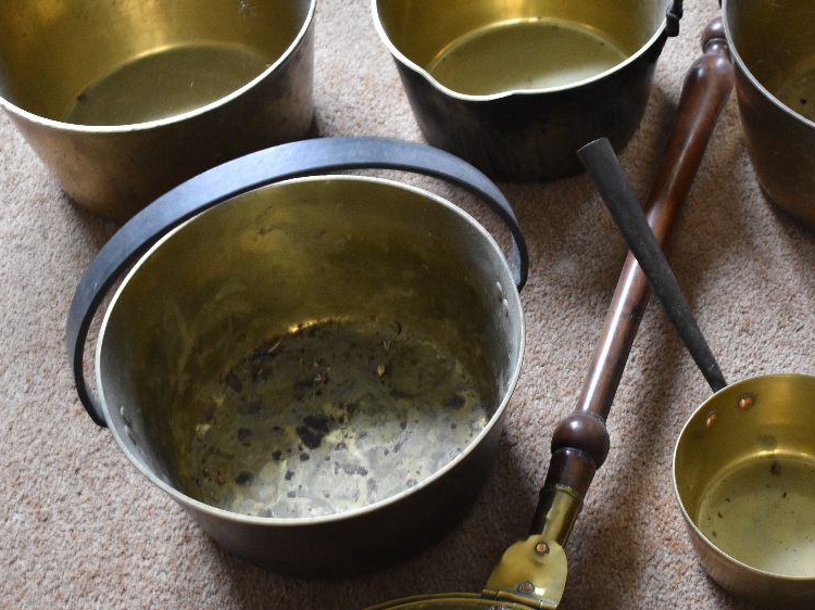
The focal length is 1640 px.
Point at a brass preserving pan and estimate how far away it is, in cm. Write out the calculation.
Location: (314, 392)
Opposite edges: (86, 408), (526, 278)
Apparent span = √((526 − 86)² + (408 − 278)²) = 459 px
Physical span ≈ 30.8 cm
Distance = focal length × physical span / apparent span = 1640 × 30.8 / 459 = 110.0 cm
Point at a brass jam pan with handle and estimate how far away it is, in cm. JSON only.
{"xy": [773, 458], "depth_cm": 108.9}
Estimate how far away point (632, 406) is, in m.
1.13
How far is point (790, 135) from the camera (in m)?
1.13
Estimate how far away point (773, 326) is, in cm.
116.8
